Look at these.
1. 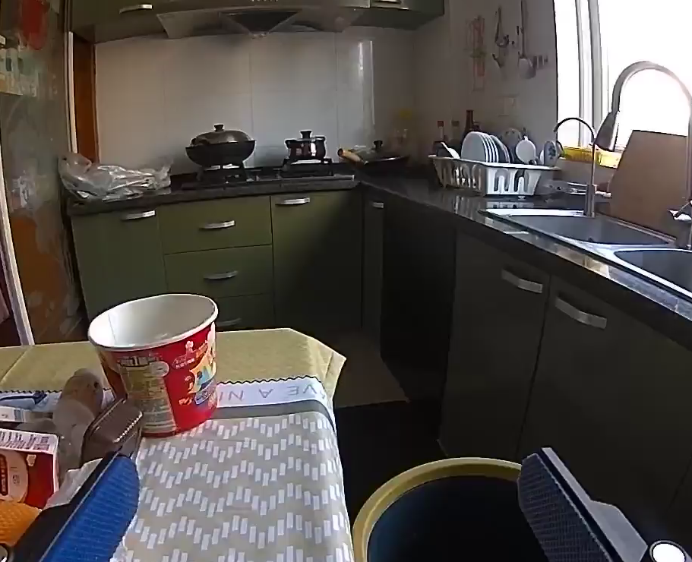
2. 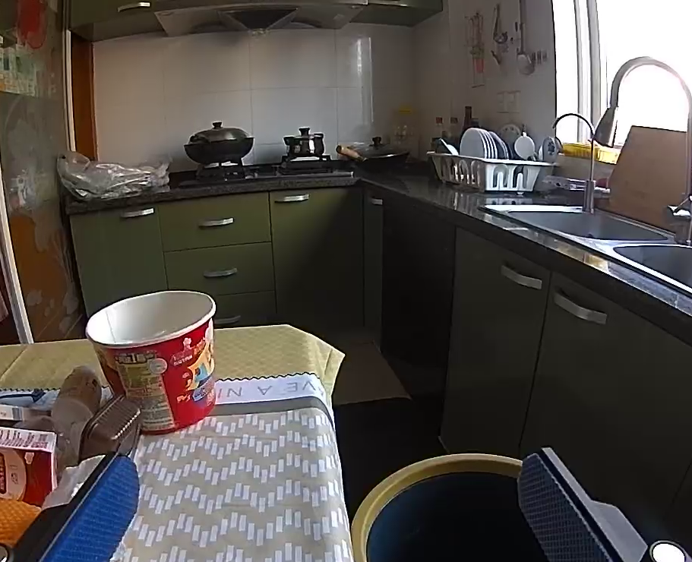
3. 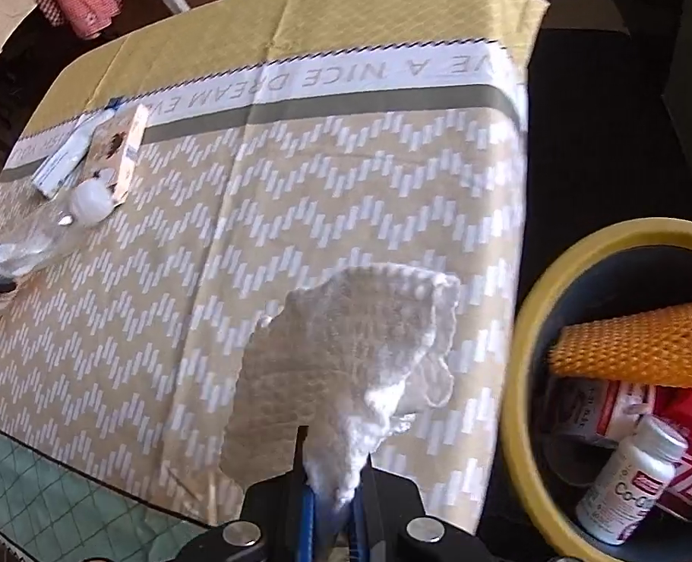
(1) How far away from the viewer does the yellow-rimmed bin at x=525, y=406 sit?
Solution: From the look of it, the yellow-rimmed bin at x=525, y=406 is 24.6 cm from the camera.
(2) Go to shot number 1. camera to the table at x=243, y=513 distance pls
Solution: Looking through the camera, the table at x=243, y=513 is about 32.1 cm away.
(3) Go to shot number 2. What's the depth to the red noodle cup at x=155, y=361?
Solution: The depth of the red noodle cup at x=155, y=361 is 37.8 cm.
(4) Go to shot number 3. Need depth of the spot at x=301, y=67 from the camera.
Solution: The range from the camera to the spot at x=301, y=67 is 34.8 cm.
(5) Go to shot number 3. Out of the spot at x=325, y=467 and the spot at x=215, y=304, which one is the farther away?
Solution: Ranking the spot at x=325, y=467 and the spot at x=215, y=304 by depth, the farther comes out as the spot at x=215, y=304.
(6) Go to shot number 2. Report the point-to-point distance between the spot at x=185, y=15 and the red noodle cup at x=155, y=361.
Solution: The distance from the spot at x=185, y=15 to the red noodle cup at x=155, y=361 is 197.1 cm.
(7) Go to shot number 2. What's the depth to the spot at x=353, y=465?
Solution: From the look of it, the spot at x=353, y=465 is 135.5 cm from the camera.
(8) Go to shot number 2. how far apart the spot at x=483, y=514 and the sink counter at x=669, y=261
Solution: The spot at x=483, y=514 and the sink counter at x=669, y=261 are 76.1 cm apart.
